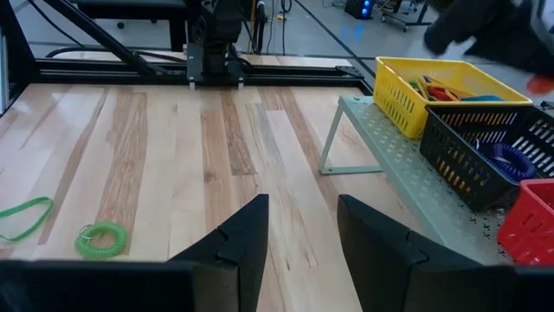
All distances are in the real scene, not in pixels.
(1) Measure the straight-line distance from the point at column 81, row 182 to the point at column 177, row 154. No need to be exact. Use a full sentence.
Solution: The Euclidean distance from the point at column 81, row 182 to the point at column 177, row 154 measures 14 cm.
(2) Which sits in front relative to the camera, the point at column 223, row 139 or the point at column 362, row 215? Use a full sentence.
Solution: Of the two, the point at column 223, row 139 and the point at column 362, row 215, the one nearest the camera is the point at column 362, row 215.
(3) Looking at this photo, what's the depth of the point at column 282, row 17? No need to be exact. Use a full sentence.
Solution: From the lens, the point at column 282, row 17 is about 409 cm away.
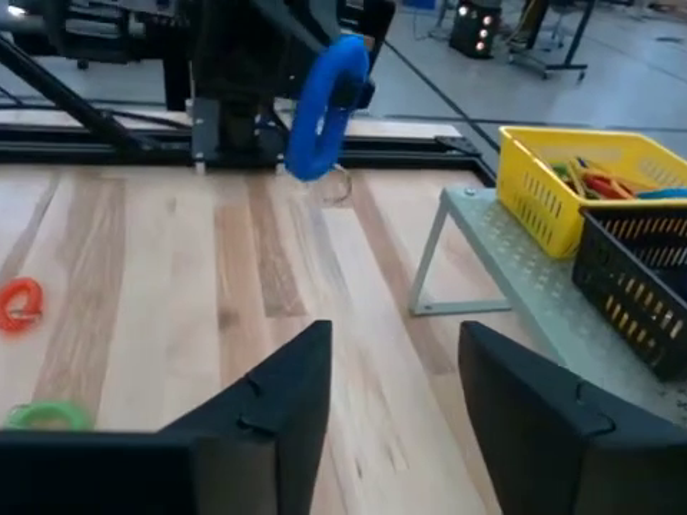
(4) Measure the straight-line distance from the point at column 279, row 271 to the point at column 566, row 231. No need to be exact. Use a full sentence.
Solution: The Euclidean distance from the point at column 279, row 271 to the point at column 566, row 231 measures 29 cm.
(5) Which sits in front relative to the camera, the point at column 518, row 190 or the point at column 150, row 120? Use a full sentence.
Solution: Of the two, the point at column 518, row 190 and the point at column 150, row 120, the one nearest the camera is the point at column 518, row 190.
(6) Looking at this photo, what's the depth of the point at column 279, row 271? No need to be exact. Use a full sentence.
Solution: From the lens, the point at column 279, row 271 is about 49 cm away.
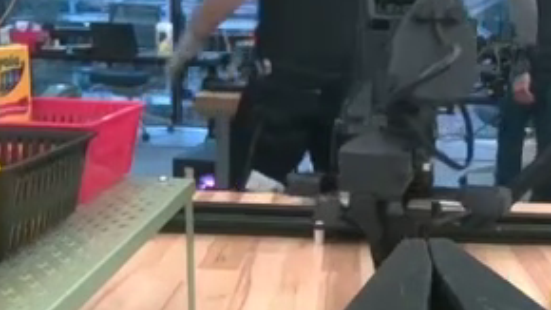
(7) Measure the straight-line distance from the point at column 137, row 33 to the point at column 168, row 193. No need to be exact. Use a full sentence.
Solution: The Euclidean distance from the point at column 137, row 33 to the point at column 168, row 193 measures 358 cm.
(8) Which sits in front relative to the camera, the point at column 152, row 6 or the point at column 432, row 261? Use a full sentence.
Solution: Of the two, the point at column 152, row 6 and the point at column 432, row 261, the one nearest the camera is the point at column 432, row 261.
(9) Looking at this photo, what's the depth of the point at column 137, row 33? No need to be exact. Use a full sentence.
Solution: From the lens, the point at column 137, row 33 is about 389 cm away.
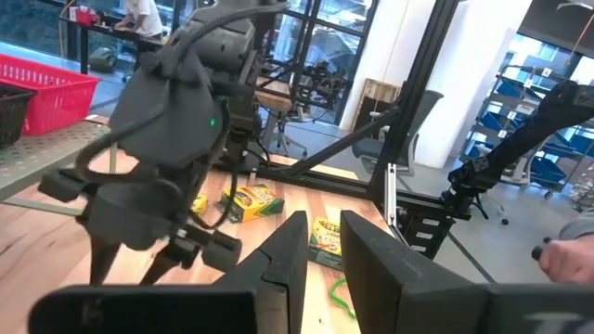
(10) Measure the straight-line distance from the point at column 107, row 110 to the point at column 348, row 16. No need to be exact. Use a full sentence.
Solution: The Euclidean distance from the point at column 107, row 110 to the point at column 348, row 16 measures 316 cm.
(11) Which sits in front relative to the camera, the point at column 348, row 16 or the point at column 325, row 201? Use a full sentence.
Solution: Of the two, the point at column 348, row 16 and the point at column 325, row 201, the one nearest the camera is the point at column 325, row 201.
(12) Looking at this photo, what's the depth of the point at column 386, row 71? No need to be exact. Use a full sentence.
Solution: From the lens, the point at column 386, row 71 is about 424 cm away.
